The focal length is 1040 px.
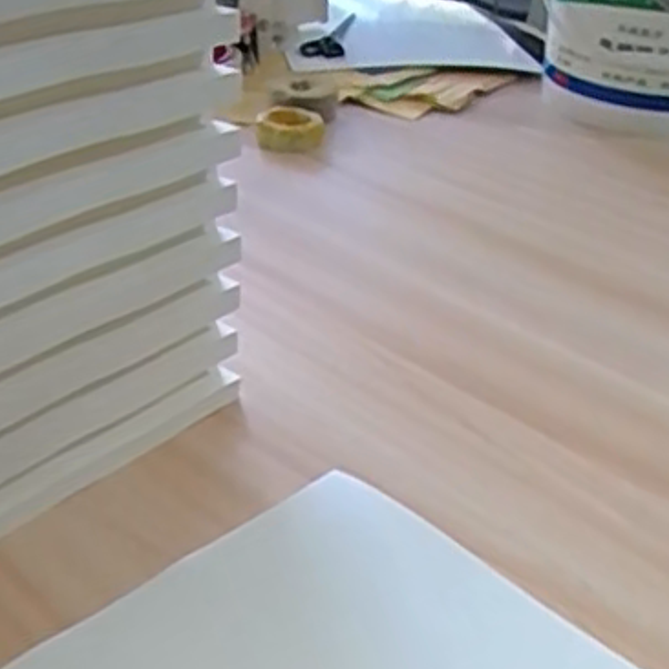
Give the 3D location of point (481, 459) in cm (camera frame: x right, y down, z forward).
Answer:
(8.5, 7.2, 61.1)

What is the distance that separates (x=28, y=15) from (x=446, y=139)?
64.7 centimetres

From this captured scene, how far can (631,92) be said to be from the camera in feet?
3.454

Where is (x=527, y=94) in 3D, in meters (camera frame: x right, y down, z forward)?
(0.220, -0.274, 1.171)

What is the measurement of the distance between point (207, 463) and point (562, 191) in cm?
47.3

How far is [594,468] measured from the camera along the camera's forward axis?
609 mm

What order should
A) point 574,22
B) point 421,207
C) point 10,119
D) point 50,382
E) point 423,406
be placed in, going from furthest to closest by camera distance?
point 574,22 > point 421,207 > point 423,406 > point 50,382 > point 10,119

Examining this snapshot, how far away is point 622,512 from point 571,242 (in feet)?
1.040

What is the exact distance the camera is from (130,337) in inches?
22.38

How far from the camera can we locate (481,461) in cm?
61.0

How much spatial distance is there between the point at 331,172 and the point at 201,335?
377mm

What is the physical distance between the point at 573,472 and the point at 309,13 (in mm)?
775

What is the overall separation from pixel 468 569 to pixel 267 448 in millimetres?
218

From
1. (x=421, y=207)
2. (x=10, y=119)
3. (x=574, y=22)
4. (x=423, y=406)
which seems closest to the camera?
(x=10, y=119)

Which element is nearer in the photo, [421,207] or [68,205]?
[68,205]

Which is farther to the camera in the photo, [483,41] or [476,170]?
[483,41]

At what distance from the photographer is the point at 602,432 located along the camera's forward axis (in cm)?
63.8

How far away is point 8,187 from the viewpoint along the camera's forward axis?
0.467 metres

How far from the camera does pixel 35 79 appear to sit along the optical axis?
0.466m

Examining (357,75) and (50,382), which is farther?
(357,75)

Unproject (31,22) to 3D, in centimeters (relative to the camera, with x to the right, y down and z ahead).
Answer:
(-13.4, -13.8, 45.0)

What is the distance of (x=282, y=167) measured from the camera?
0.964 m

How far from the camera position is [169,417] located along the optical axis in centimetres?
60.8
